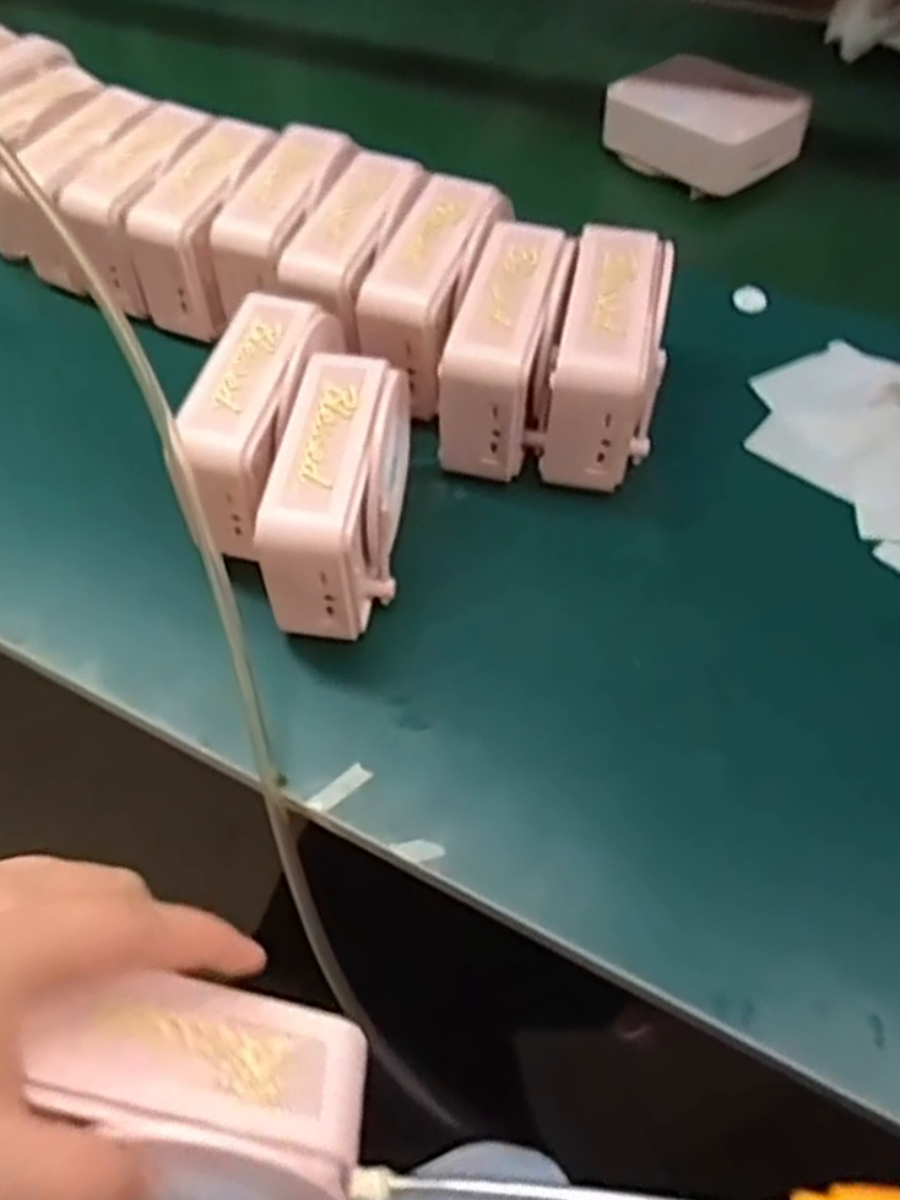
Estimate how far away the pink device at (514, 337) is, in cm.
55.2
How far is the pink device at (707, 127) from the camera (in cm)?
72.0
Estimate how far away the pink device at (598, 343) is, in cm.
53.8
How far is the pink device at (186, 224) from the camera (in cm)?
63.9
